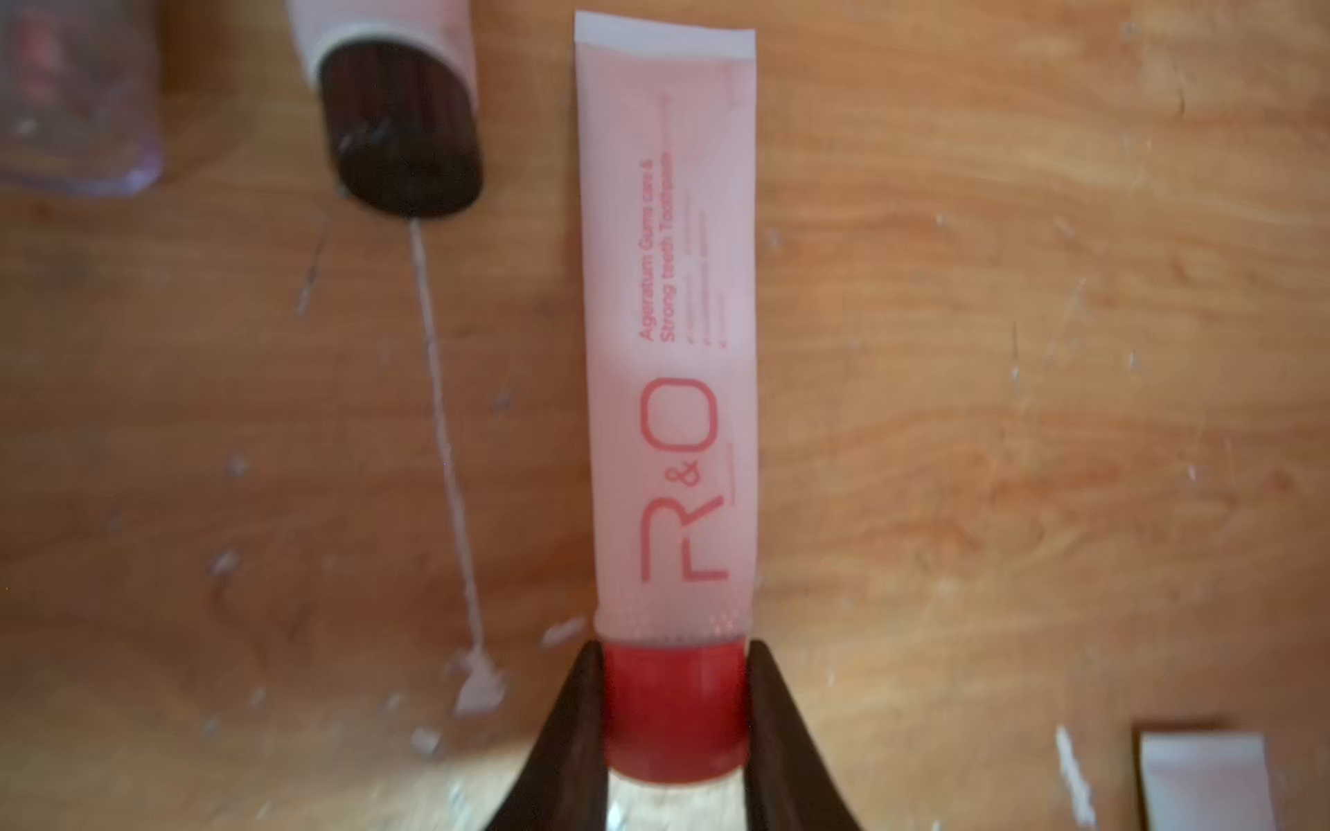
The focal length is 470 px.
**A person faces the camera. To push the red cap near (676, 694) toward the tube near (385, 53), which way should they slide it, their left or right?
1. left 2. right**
2

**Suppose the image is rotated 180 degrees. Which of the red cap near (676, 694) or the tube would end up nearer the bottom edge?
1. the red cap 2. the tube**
2

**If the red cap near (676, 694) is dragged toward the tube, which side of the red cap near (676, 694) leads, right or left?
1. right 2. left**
2

